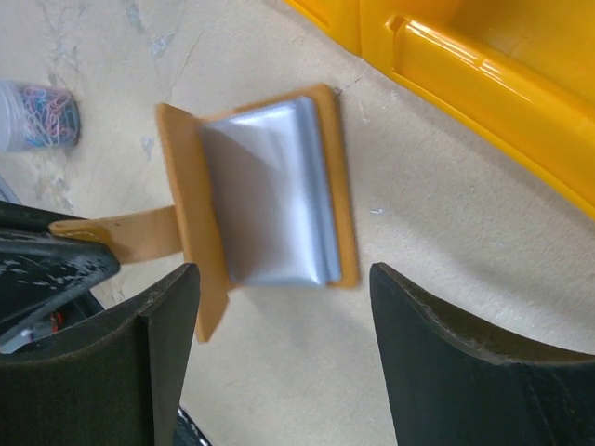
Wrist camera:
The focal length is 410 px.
### What's the depth of the spot at x=137, y=137 in this frame in centimetres?
30.4 cm.

### The pocket at pixel x=272, y=204 from the spot at x=305, y=286, distance in centimetres?
5.2 cm.

### How distant is the spot at x=18, y=110 from the spot at x=177, y=208 in centimetres?
24.2 cm.

### I need to know: is the pocket at pixel x=272, y=204 over 30 cm from the camera?
Nope.

### How far apart, point to point, are the spot at x=137, y=137 and the spot at x=152, y=235 in centimetres?
17.3 cm.

### What is the direct line distance between the spot at x=48, y=96 and the spot at x=352, y=346 in centimetres?
32.1 cm.

### The spot at x=48, y=96 or the spot at x=305, y=286: which one is farther away from the camera?
The spot at x=48, y=96.

### How far off is the spot at x=352, y=346 from whoever took this picture in centimetres?
21.8 cm.

